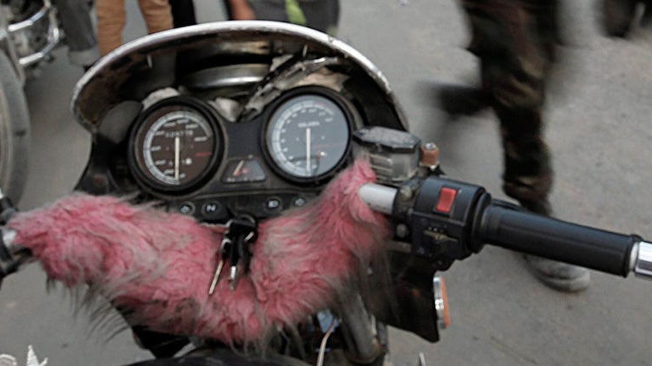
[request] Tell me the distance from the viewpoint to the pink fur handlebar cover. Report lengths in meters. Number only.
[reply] 1.42
